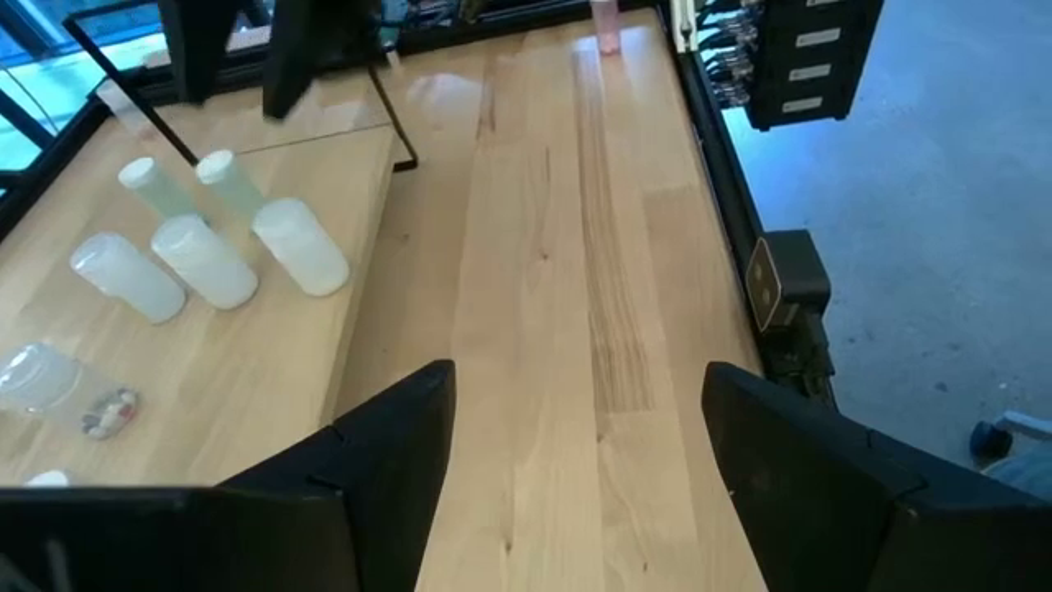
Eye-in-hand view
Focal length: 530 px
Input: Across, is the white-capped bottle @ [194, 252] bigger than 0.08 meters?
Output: no
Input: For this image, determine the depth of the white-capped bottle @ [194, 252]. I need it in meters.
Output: It's 0.325 meters away.
